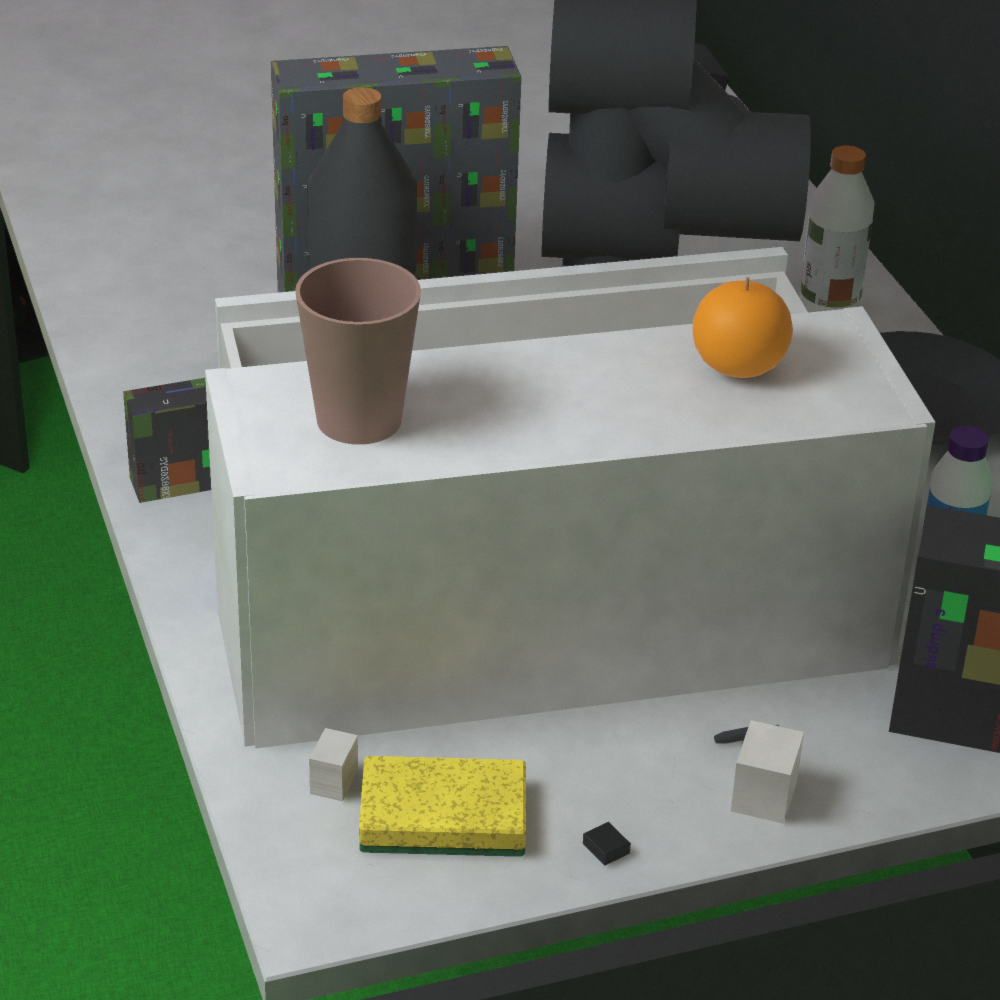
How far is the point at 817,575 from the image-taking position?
1.790 meters

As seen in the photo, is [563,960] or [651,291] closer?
[563,960]

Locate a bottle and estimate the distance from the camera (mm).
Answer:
[838, 235], 2203 mm

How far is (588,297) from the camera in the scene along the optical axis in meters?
1.919

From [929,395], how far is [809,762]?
1.634 ft

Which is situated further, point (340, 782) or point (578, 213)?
point (578, 213)

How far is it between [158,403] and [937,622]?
0.649 m

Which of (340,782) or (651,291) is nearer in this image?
(340,782)

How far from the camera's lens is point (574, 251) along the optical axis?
2.017m

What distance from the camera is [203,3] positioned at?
9.040 feet

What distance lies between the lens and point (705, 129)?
6.396 ft

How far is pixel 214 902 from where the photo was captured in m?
2.679

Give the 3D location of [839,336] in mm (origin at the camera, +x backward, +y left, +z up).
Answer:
(-1820, -253, 122)

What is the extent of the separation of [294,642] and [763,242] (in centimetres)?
83.8

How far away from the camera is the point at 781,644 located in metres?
1.824

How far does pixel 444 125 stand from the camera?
2030 mm

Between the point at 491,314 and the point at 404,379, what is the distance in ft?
0.811

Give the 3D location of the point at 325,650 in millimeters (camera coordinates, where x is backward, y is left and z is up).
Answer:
(-1730, 124, -107)
